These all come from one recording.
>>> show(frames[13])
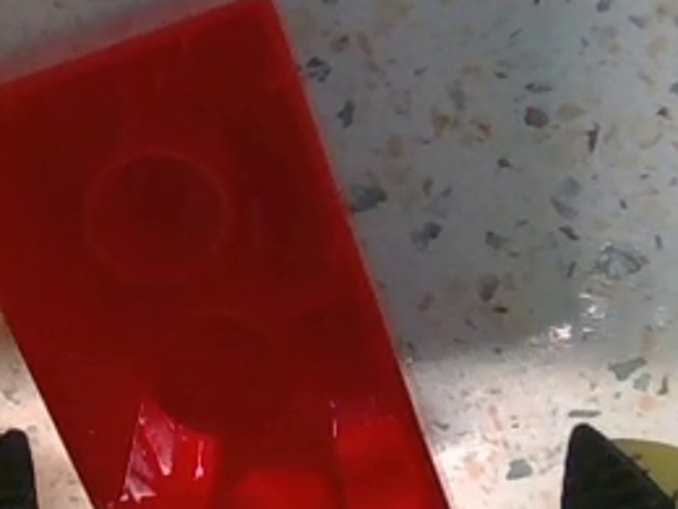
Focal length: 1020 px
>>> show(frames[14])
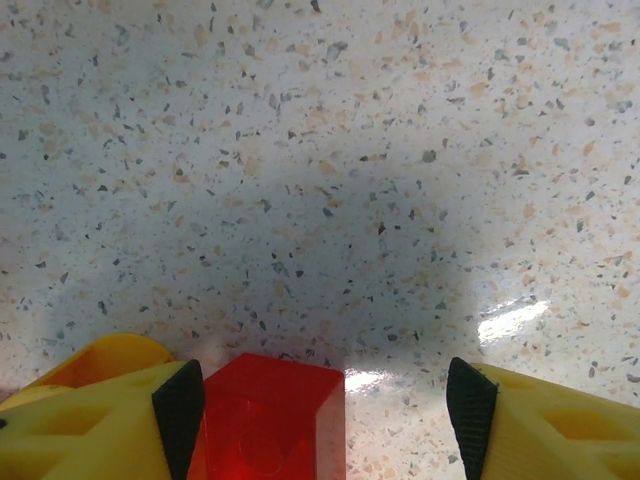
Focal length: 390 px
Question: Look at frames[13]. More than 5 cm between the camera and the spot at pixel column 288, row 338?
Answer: Yes

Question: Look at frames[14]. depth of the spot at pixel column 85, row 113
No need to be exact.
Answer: Looks like 11 cm.

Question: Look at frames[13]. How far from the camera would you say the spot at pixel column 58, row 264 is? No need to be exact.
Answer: Depth: 9 cm.

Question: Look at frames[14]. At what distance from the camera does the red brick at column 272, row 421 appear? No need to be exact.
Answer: Somewhere near 9 cm.

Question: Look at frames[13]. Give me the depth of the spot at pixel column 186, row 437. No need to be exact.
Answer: 10 cm, roughly.

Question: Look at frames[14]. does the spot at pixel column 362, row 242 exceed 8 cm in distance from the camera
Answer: Yes

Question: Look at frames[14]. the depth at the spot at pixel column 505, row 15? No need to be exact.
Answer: Its depth is about 10 cm.

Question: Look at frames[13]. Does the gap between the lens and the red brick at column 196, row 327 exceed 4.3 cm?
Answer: Yes

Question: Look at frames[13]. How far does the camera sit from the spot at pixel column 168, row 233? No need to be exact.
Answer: 9 cm or so.

